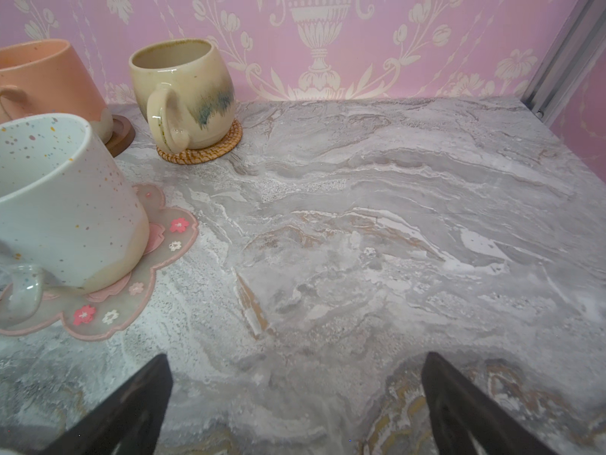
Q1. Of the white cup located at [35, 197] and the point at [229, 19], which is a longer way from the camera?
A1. The point at [229, 19].

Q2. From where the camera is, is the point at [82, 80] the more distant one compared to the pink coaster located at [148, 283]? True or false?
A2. True.

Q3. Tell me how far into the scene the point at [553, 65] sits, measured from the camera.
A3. Approximately 0.355 metres.

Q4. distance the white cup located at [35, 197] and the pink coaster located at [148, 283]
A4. Approximately 0.093 metres.

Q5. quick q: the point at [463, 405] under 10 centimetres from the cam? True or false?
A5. True.

